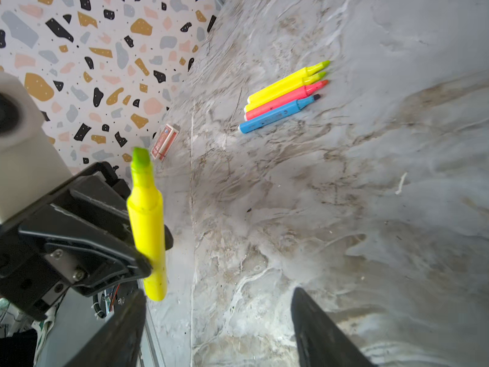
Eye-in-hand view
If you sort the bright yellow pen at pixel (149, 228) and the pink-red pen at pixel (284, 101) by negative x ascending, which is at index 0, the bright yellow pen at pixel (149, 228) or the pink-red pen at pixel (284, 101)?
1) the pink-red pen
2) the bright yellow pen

1) the pink-red pen

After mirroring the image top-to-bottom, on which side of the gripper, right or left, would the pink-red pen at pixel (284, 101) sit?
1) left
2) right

2) right

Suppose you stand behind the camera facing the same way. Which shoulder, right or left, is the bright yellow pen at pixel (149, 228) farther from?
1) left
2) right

2) right

